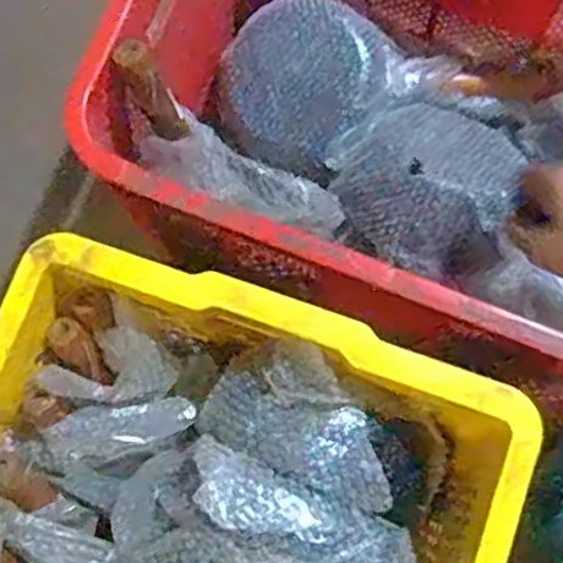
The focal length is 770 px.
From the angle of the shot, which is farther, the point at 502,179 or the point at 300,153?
the point at 300,153

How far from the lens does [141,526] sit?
520 mm

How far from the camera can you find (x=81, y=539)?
0.514m

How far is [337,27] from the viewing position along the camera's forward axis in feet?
2.356

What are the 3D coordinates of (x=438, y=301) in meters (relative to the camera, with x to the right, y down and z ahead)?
(0.106, 0.014, 0.520)

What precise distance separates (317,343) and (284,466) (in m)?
0.082

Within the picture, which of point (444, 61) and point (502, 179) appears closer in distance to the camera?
point (502, 179)

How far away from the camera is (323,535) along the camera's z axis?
1.548 ft

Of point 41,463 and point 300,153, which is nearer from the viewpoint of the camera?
point 41,463

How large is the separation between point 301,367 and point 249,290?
6.3 centimetres

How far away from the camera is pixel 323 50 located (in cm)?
72.2

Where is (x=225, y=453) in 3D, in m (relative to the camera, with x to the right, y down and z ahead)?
(-0.036, 0.112, 0.497)

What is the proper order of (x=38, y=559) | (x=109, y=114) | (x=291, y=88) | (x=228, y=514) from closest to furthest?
(x=228, y=514) → (x=38, y=559) → (x=109, y=114) → (x=291, y=88)

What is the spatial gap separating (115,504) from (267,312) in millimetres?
188

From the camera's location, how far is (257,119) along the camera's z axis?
758 millimetres

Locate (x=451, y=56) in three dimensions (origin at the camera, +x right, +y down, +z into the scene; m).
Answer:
(0.171, -0.227, 0.791)

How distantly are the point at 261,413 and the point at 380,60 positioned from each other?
0.392 m

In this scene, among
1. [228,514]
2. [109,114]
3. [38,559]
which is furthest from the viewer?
[109,114]

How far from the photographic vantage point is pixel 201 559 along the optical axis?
0.482 metres

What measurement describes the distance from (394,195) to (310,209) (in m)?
0.074

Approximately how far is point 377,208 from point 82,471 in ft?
1.097

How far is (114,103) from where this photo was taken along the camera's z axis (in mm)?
566

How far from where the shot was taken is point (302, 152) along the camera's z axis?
0.750 metres
